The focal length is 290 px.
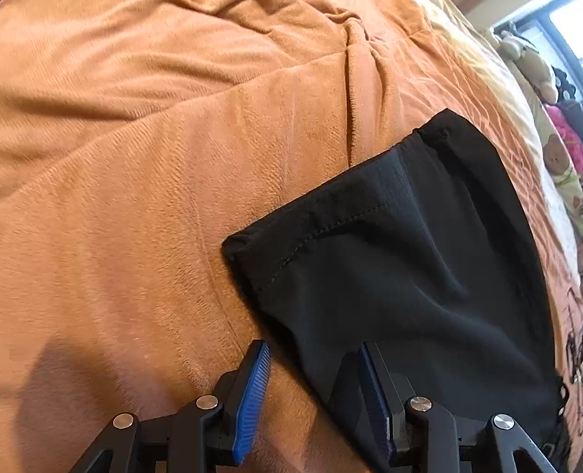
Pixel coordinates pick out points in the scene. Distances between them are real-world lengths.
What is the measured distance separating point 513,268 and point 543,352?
0.09 metres

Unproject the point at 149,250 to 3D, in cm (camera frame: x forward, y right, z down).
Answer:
(9.6, -5.2, 0.4)

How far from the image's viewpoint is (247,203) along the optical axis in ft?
0.41

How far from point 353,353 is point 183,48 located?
0.655ft

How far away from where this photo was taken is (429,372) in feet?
0.43

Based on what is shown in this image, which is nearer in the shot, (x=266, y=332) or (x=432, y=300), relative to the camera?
(x=266, y=332)

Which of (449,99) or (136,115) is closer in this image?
(136,115)

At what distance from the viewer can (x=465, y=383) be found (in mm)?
139

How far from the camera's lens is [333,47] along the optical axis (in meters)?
0.20

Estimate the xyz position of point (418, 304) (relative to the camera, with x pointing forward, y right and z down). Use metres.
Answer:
(0.140, 0.068, 0.035)

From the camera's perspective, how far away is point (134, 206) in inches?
3.91

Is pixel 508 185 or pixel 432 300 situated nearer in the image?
pixel 432 300

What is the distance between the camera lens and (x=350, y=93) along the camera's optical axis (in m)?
0.18

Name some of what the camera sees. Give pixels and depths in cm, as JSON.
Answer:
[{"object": "orange blanket", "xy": [121, 183], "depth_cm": 10.0}, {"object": "leg hem", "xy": [322, 216], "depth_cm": 13.3}]

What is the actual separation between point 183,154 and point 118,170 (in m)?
0.03

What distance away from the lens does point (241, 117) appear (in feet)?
0.46

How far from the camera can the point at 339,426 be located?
0.341 ft

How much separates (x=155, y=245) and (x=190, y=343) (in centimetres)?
3.8
